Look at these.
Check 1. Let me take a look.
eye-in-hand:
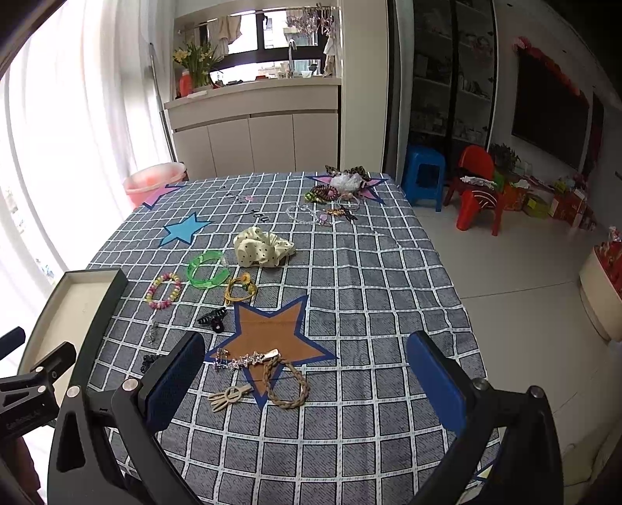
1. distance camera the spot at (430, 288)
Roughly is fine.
338mm
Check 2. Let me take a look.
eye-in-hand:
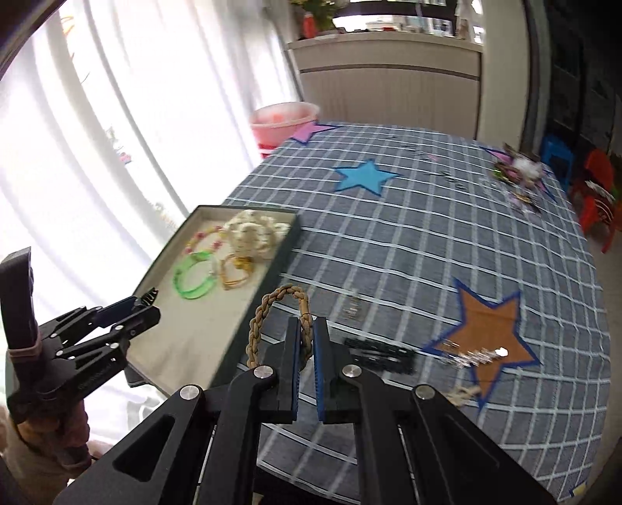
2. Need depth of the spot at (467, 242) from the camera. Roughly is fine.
280mm
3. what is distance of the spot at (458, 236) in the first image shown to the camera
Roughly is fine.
1372mm
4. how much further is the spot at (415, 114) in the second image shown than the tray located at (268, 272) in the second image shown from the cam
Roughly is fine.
860mm
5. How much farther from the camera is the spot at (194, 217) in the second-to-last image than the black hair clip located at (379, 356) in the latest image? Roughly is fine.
292mm
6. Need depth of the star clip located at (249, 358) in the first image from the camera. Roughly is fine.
257mm
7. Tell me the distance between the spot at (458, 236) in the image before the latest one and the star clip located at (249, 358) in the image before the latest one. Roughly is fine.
1601mm
